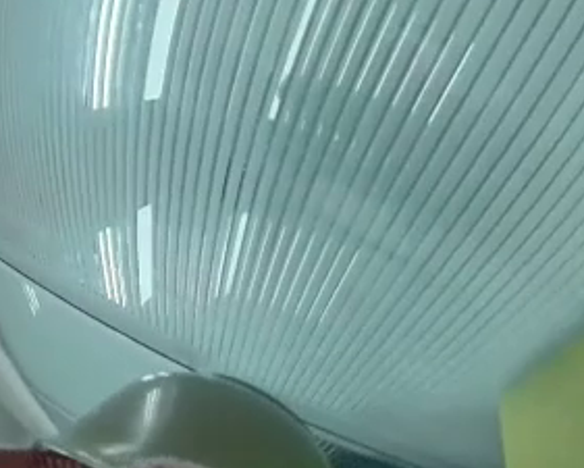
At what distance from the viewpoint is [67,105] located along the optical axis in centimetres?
47.0

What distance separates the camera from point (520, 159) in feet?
1.011

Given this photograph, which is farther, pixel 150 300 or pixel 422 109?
pixel 150 300

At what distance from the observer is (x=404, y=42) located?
12.08 inches

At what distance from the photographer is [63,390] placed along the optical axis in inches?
43.86

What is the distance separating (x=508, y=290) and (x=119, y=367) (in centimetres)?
96.2

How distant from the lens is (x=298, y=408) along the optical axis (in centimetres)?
64.0

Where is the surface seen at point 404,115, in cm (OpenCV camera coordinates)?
(11.9, -13.4, 33.7)

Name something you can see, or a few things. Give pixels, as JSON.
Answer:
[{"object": "bowl", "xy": [206, 419]}]

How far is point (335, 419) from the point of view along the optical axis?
62.0 cm

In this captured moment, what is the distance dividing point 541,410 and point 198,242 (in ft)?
1.912

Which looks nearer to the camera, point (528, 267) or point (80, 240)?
point (528, 267)

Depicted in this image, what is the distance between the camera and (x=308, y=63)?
1.141 ft

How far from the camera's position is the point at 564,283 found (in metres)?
0.334

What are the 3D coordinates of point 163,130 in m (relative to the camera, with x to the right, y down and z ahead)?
(-0.179, -0.149, 0.440)

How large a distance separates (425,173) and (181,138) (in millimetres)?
318

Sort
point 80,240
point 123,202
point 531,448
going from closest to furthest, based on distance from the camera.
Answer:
point 531,448 → point 123,202 → point 80,240

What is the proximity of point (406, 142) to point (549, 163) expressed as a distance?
16.5 centimetres
